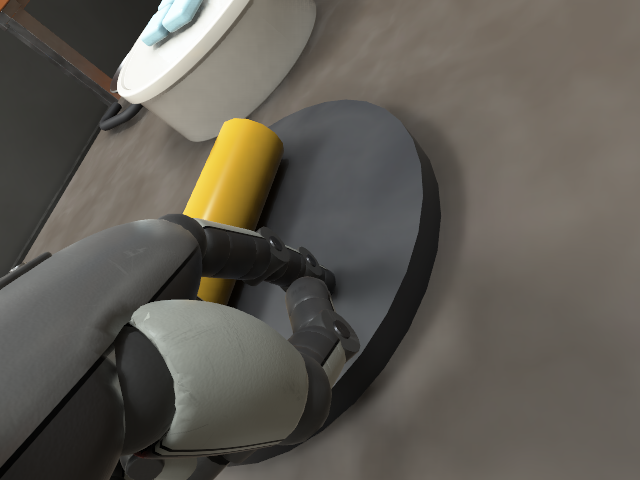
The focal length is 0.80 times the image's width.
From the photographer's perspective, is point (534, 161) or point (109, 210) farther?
point (109, 210)

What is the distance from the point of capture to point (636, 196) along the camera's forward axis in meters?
0.151

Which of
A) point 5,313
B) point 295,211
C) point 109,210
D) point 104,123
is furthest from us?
point 104,123

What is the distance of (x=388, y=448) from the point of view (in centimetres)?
16.1

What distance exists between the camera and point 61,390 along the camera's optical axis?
60 mm

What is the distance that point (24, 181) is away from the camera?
2872 millimetres

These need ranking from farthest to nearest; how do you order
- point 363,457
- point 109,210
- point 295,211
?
point 109,210 > point 295,211 > point 363,457

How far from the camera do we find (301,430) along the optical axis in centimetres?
10.0

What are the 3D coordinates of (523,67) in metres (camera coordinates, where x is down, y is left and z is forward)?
(-0.070, -0.082, 0.208)

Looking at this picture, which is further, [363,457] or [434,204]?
[434,204]

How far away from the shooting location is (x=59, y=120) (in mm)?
3032

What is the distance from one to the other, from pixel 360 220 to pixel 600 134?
8.6cm

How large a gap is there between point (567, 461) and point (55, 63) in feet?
6.313

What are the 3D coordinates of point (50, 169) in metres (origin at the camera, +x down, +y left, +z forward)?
(-0.408, 1.561, 2.977)

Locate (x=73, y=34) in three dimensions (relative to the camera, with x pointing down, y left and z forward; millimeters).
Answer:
(-1251, 1500, 3127)

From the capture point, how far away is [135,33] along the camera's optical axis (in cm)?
342.8

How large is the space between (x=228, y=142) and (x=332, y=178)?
50 millimetres

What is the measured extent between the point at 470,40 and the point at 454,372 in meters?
0.158

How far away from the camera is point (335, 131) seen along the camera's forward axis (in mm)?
240

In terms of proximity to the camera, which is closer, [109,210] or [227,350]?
[227,350]

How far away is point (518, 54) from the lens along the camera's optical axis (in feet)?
0.702

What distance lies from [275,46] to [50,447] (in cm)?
31.5

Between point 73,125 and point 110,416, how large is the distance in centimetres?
343.2
